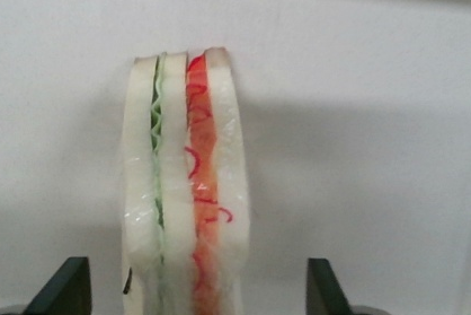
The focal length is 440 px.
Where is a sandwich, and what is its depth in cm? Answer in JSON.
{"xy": [186, 215], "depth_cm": 15.7}
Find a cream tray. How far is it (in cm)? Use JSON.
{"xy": [6, 79], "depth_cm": 21.1}
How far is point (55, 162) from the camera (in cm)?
22.1
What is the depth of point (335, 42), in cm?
22.4
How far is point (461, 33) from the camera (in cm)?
23.0
